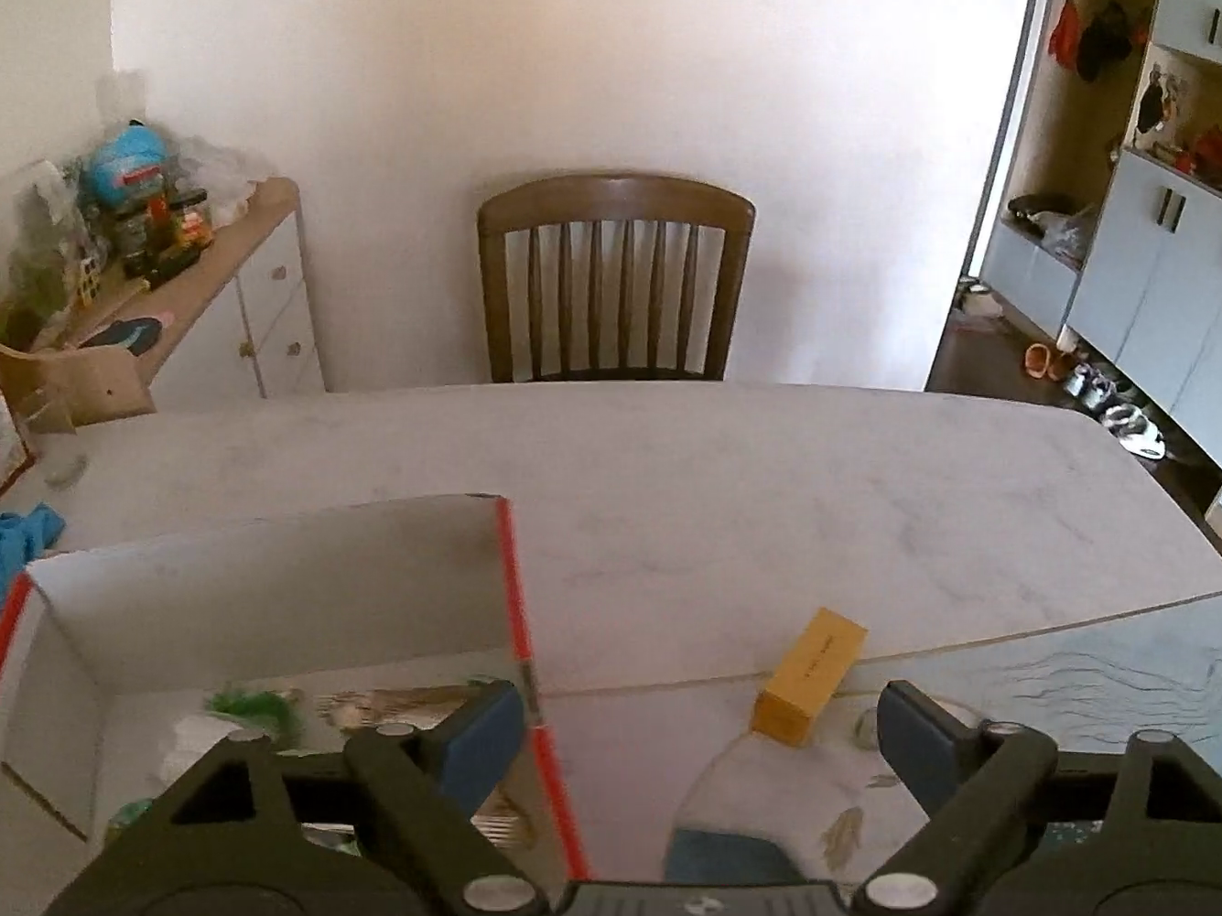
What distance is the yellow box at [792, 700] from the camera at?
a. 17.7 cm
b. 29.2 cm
b.
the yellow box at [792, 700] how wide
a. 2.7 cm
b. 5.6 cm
a.
